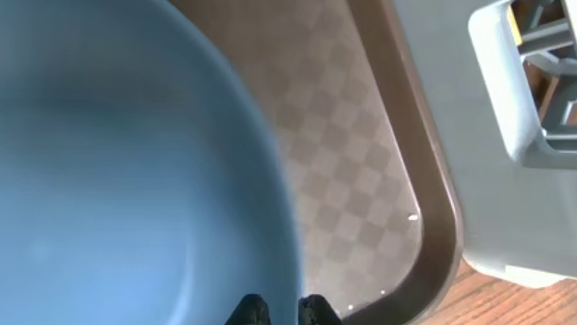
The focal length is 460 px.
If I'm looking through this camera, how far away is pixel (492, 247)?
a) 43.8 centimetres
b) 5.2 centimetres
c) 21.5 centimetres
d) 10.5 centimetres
c)
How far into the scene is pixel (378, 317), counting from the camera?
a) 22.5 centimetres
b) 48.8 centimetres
a)
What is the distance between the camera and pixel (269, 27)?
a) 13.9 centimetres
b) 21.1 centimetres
b)
